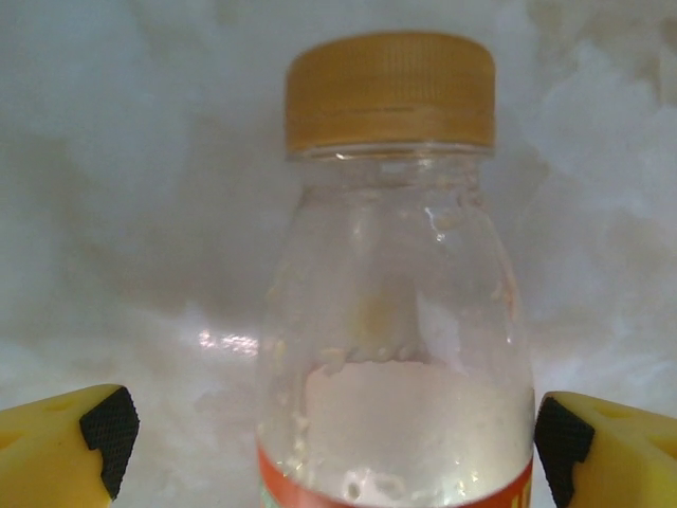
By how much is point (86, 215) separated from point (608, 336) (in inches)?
5.93

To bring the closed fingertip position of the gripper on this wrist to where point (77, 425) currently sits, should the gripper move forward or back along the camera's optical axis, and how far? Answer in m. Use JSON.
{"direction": "back", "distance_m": 0.019}

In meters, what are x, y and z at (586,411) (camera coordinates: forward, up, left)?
(0.079, -0.030, -0.049)

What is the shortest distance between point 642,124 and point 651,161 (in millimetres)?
11

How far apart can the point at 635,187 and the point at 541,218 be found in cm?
2.8

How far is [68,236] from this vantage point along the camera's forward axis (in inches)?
4.06

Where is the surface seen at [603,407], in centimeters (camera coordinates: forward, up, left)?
(8.0, -2.9, -5.3)

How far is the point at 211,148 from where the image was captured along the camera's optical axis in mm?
101

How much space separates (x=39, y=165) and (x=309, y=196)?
0.213 feet

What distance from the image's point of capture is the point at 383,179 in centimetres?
9.5

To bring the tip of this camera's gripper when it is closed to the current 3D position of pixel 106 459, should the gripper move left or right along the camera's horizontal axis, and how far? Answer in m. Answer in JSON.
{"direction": "left", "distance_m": 0.047}

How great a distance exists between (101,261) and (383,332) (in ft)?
0.241

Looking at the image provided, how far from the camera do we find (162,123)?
0.099 metres

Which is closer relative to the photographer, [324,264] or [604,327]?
[324,264]

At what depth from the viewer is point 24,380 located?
112 millimetres

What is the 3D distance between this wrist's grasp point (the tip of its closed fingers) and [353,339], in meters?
0.018

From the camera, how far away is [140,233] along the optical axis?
0.343ft

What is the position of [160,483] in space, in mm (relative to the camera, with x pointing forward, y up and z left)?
(124, -68, 51)

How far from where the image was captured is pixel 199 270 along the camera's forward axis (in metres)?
0.108

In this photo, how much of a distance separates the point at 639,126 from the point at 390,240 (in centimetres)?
7.7

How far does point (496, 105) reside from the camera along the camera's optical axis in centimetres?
10.5

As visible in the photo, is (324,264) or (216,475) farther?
(216,475)

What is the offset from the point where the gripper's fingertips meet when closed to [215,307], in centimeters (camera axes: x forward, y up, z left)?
(1.8, 2.1, 3.2)

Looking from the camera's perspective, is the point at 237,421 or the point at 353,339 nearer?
the point at 353,339

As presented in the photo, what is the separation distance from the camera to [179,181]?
102mm
